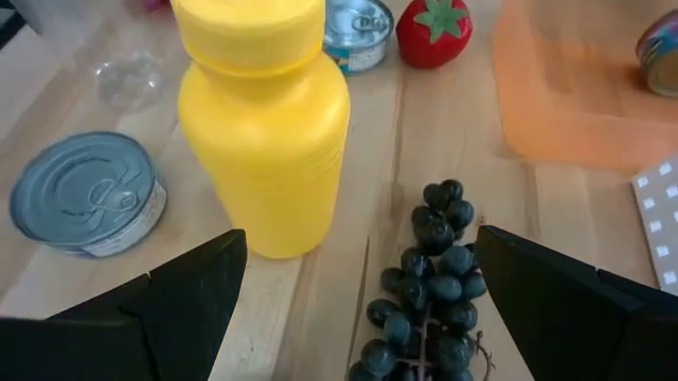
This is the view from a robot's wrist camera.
**What's the length of the vector from the spot at (x=564, y=95) to the grapes at (x=433, y=283)?**
0.261 m

**dist the spot at (x=482, y=268) to the spot at (x=268, y=137)?**
0.086 m

**How far would I have to move to get from the spot at (x=517, y=283) to the spot at (x=377, y=328) in a straight line?**
0.154 m

**how far is it the spot at (x=22, y=249) to the spot at (x=420, y=320)**
0.266 m

**What's the depth to the spot at (x=268, y=137)?**
0.128 m

